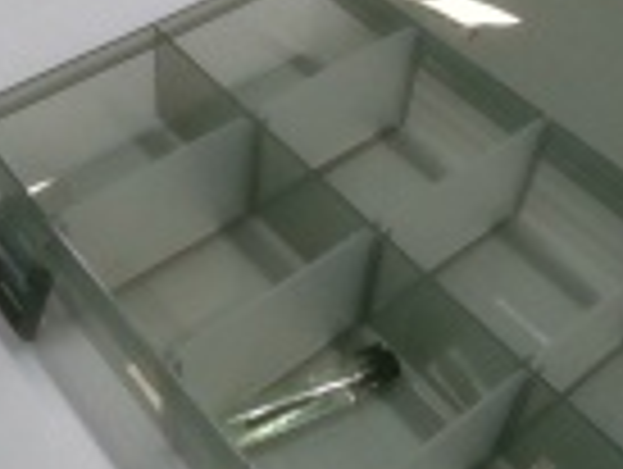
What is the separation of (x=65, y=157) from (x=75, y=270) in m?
0.070

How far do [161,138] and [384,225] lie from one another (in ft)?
0.313

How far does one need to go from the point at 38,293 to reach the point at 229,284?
0.057 m

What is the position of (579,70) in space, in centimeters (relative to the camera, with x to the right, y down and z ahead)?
(9.2, -5.7, 34.9)

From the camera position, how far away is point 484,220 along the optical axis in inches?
11.50

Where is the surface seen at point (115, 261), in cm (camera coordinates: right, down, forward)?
(-5.4, 0.7, 26.8)

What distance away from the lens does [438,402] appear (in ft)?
0.864

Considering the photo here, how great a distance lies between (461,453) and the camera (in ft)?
0.766

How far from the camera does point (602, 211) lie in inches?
11.08

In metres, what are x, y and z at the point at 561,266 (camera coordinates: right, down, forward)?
(0.071, 0.008, 0.296)

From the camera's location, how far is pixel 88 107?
0.945 ft

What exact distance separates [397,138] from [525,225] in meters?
0.049

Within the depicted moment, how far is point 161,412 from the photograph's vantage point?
236 millimetres

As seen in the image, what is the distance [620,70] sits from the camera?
352 mm

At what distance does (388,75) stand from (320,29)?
0.047 meters

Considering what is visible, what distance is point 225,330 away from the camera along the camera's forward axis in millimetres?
229

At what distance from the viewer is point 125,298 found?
0.275 m

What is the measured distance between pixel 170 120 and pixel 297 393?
3.90 inches
